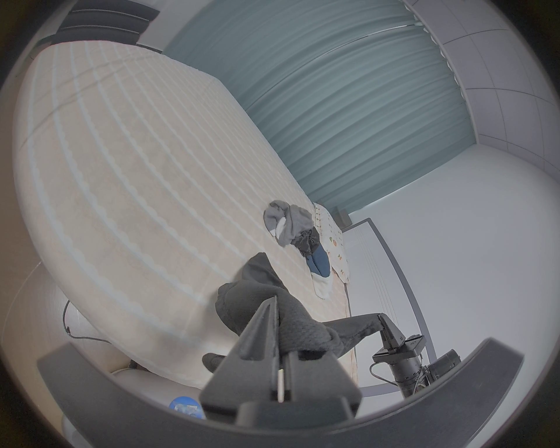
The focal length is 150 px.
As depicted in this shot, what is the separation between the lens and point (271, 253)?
508 millimetres

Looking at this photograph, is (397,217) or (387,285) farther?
(397,217)

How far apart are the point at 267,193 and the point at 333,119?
1.240 m

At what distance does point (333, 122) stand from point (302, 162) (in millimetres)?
524

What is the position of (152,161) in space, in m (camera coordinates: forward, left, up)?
(0.265, 0.287, 0.141)

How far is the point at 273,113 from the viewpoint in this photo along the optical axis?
4.422 feet

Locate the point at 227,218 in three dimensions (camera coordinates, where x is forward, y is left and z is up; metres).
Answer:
(0.407, 0.143, 0.015)

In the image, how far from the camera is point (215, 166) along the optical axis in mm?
454

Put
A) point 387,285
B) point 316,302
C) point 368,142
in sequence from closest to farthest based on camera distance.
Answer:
point 316,302 < point 387,285 < point 368,142

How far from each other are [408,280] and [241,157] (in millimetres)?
1222

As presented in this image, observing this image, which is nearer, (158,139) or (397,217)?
(158,139)

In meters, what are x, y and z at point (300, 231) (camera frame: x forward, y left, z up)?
(0.619, -0.089, -0.031)

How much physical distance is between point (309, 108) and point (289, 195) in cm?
104.4

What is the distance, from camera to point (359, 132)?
1307 mm

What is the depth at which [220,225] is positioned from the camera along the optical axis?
0.374 metres

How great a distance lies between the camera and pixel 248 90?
1242 millimetres

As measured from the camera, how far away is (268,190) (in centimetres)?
72.0

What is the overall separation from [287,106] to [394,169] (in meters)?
1.377

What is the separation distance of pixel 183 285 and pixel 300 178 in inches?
64.48

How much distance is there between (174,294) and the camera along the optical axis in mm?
210

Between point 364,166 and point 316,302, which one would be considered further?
point 364,166

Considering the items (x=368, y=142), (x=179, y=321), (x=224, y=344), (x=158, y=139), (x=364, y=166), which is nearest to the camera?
(x=179, y=321)

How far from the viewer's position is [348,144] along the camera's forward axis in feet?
4.583
